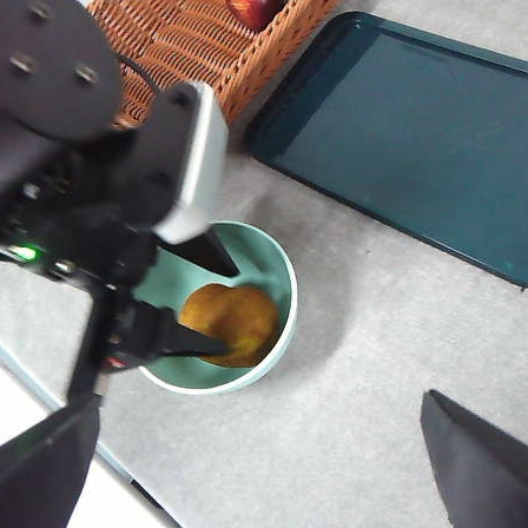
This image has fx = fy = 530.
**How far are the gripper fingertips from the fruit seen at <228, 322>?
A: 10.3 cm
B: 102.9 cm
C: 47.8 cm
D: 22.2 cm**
D

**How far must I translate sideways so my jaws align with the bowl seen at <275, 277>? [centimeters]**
1.0 cm to the right

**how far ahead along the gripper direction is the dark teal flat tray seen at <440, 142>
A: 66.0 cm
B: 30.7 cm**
B

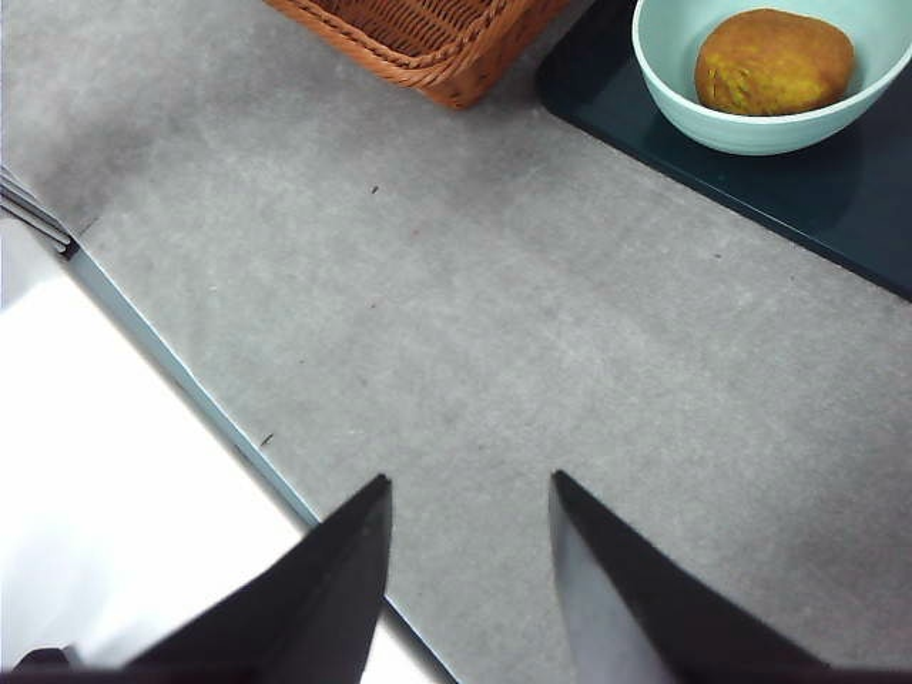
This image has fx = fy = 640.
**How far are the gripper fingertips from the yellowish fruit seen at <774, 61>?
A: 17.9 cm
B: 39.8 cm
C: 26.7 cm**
C

